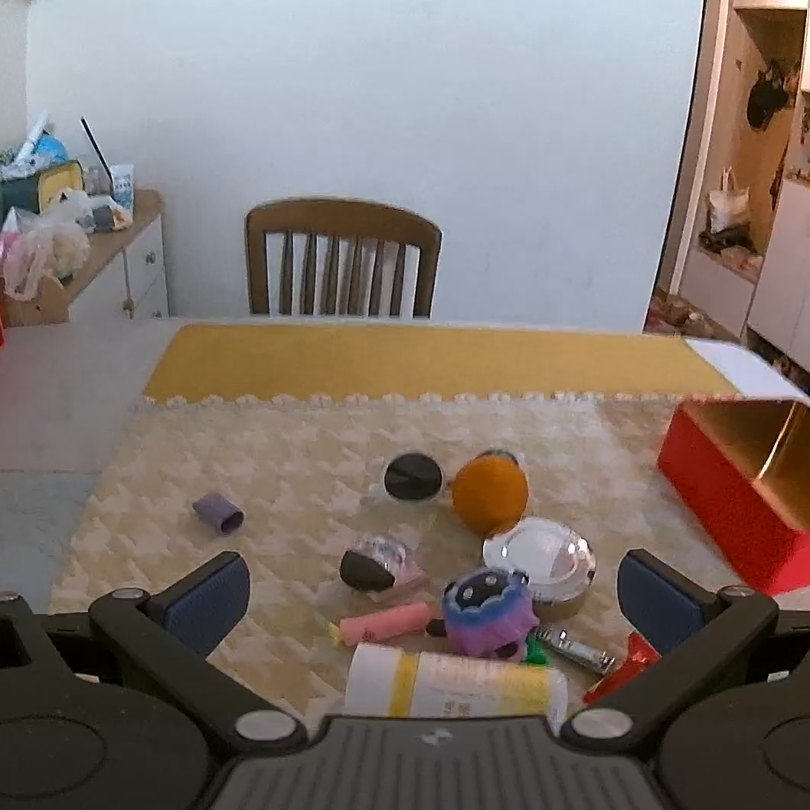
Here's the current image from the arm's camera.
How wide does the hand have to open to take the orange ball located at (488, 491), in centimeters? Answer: To fit around the orange ball located at (488, 491), the fingers should spread 5.3 centimeters.
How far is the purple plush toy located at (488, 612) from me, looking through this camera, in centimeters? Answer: Seen from the camera, the purple plush toy located at (488, 612) lies at a depth of 29.3 centimeters.
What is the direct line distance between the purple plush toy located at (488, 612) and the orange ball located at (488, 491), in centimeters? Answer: Taking depth into account, the purple plush toy located at (488, 612) and the orange ball located at (488, 491) are 10.7 centimeters apart.
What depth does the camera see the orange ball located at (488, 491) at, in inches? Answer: The orange ball located at (488, 491) sits 15.1 inches from the camera.
